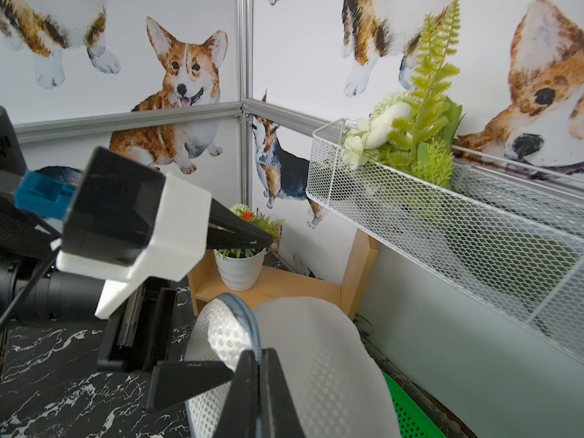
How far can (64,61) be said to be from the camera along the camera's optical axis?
0.43 m

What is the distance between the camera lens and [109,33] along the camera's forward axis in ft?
1.53

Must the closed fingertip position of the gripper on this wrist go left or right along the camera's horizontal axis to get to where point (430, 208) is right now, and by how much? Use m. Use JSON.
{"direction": "right", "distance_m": 0.180}

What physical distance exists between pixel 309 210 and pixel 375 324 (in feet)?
1.01

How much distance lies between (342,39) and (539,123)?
323 mm

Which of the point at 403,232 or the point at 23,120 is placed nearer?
the point at 403,232

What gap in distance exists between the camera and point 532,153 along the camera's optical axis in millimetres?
353

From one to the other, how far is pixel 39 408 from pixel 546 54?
36.45 inches

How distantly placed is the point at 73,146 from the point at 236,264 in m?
0.45

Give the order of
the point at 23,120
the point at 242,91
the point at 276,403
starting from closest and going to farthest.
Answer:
the point at 276,403 → the point at 23,120 → the point at 242,91

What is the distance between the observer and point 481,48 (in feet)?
1.17

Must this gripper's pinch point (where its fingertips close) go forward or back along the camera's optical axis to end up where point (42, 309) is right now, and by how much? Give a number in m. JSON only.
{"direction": "forward", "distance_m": 0.054}

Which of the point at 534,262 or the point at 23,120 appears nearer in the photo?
the point at 534,262

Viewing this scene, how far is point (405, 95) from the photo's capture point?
0.33m

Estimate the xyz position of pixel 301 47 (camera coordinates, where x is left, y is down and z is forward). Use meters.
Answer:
(-0.017, -0.354, 0.554)

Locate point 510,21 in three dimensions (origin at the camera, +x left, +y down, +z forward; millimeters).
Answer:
(-256, -219, 334)

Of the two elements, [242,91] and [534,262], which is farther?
[242,91]

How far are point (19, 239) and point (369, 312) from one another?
0.64 meters

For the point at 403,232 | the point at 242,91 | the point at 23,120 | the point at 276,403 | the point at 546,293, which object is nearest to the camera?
the point at 276,403

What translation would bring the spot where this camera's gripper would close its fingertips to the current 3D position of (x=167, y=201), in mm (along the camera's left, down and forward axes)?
(41, -59, 5)

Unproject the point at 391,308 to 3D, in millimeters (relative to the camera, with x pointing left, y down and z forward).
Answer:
(-215, 187, 577)

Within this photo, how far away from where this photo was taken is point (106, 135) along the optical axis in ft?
1.75

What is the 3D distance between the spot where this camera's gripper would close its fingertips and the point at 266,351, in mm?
13

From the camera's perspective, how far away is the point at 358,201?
15.55 inches

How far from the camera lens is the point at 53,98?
0.44m

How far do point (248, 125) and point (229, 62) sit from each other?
0.17m

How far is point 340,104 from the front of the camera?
1.724 ft
